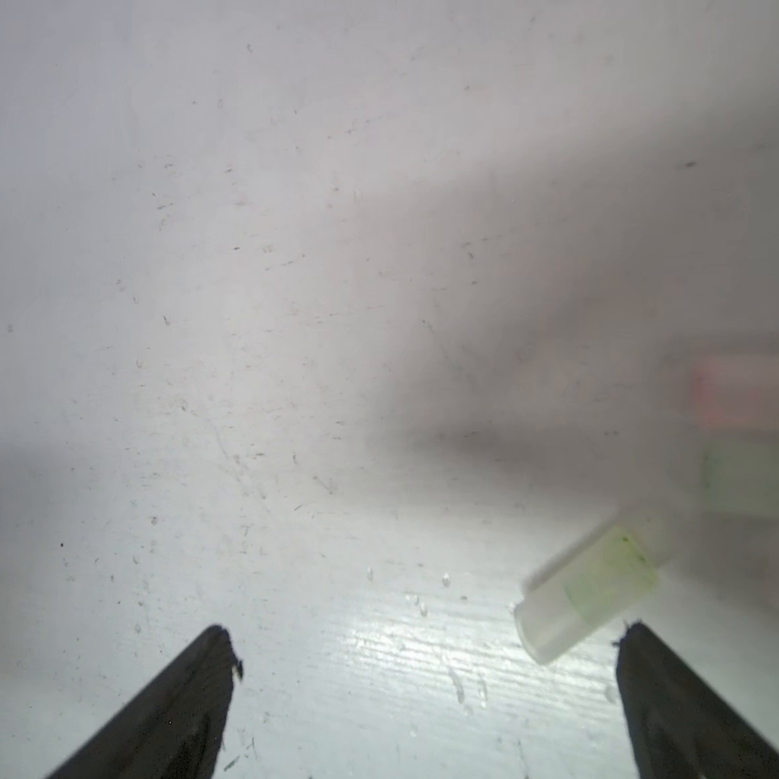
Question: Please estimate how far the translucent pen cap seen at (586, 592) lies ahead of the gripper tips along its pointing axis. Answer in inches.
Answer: 0.9 in

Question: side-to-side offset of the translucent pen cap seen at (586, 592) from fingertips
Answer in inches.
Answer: Right: 1.7 in

